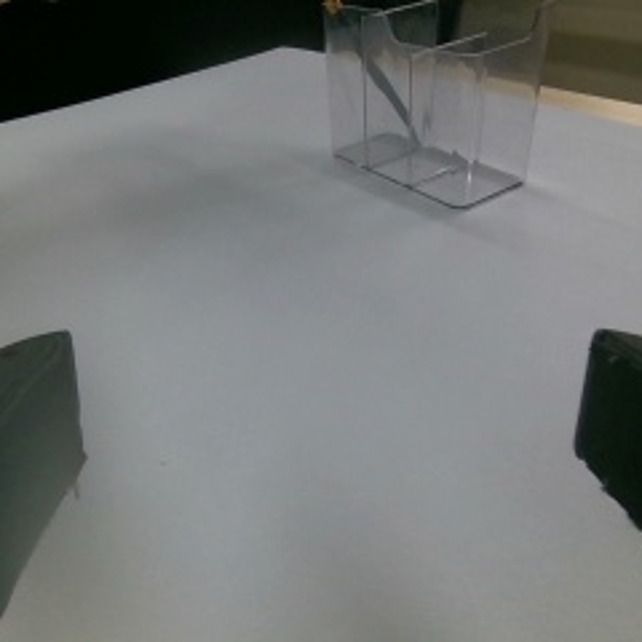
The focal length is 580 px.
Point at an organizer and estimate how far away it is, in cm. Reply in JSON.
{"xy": [434, 100], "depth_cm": 31.0}
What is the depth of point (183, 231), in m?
0.349
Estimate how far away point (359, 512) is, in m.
0.183
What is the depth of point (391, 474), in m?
0.193
